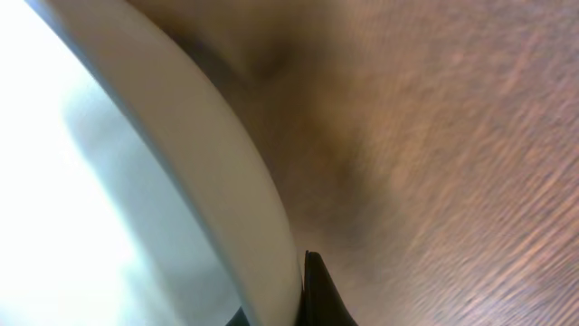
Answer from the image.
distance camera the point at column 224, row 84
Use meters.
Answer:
Approximately 0.179 meters.
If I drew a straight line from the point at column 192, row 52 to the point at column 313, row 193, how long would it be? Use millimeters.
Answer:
It's about 115 millimeters.
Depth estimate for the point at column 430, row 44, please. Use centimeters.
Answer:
10.9 centimeters from the camera.
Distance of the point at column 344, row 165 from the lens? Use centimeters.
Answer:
I'd estimate 15.3 centimeters.
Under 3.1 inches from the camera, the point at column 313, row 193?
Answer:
no
